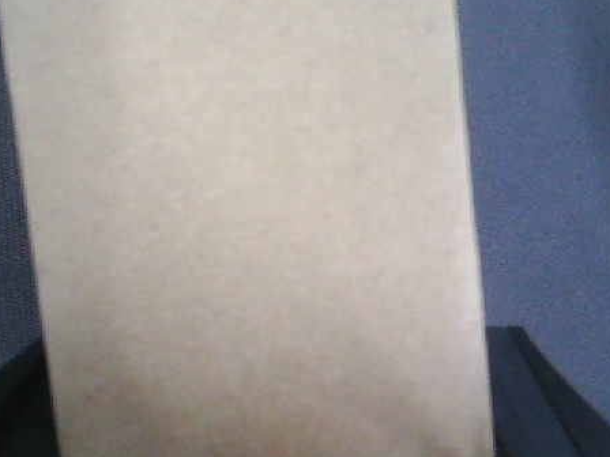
1. Find the depth of the surface at (599, 305). Report lengths in centimetres. Reply in plain English.
Approximately 33.5 cm.
2. Find the depth of the surface at (381, 19). Report lengths in centimetres. Reply in plain English.
Approximately 7.6 cm.
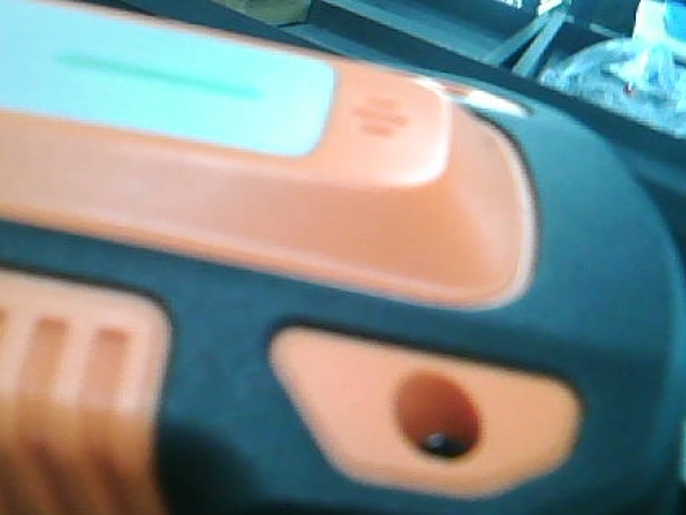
3. Find the depth of the surface at (97, 141). Report lengths in centimetres. Reply in plain English.
Approximately 6.4 cm.
4. Find the depth of the surface at (463, 366). Report lengths in centimetres. Reply in plain English.
Approximately 5.9 cm.
